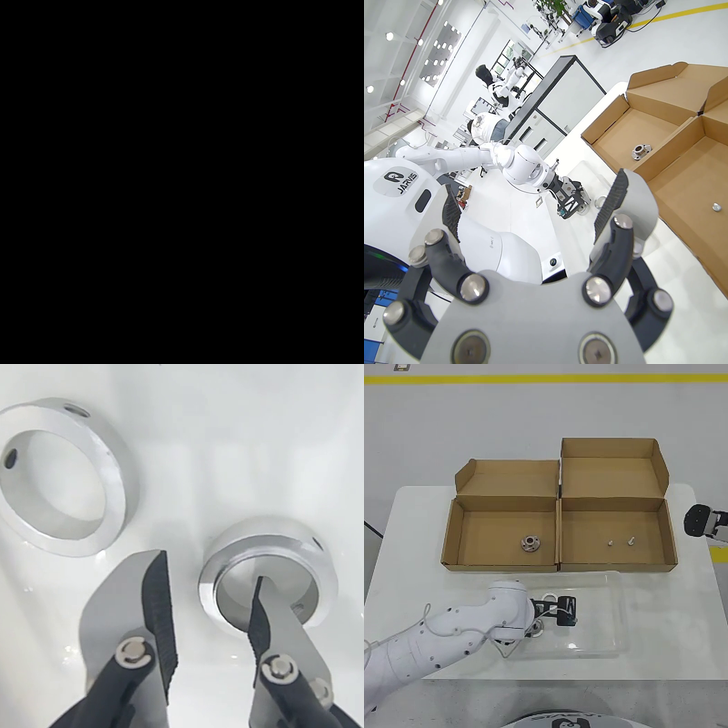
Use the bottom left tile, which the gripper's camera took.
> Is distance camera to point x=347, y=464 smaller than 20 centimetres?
yes
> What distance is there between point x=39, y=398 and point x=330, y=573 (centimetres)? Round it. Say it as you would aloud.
eleven centimetres
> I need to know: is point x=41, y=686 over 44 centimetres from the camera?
no
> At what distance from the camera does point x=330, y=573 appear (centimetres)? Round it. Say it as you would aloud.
eleven centimetres
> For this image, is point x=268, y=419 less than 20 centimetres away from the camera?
yes
